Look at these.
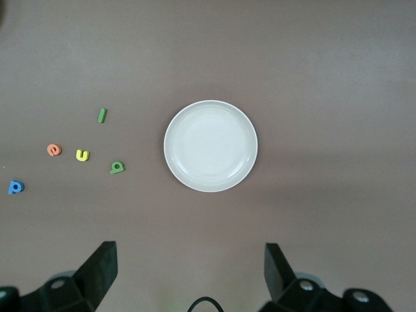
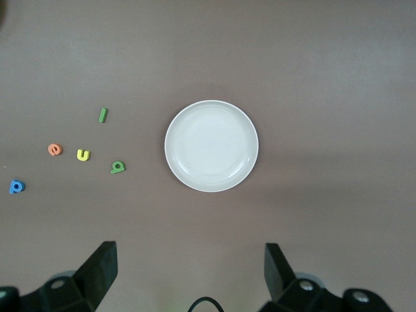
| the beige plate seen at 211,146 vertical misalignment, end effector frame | up 0.037 m |
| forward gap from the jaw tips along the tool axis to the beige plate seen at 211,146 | 0.395 m |
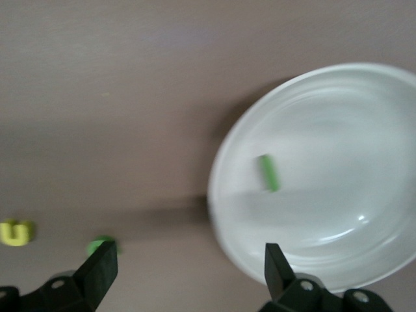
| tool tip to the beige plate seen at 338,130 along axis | 0.048 m |
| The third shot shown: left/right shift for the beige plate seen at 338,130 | right 0.116 m |
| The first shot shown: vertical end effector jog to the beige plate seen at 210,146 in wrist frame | up 0.039 m |
